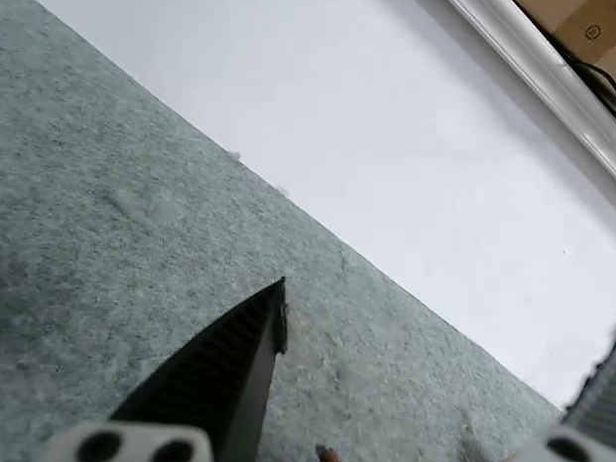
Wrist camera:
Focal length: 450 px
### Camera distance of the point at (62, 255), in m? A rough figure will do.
Roughly 0.24 m.

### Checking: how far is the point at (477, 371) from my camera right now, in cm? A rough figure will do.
Roughly 51 cm.

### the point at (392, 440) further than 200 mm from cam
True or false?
True.

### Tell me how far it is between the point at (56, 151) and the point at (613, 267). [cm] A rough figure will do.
Roughly 56 cm.

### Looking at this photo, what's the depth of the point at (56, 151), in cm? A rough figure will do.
Roughly 29 cm.

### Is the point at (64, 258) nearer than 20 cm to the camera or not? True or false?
False.

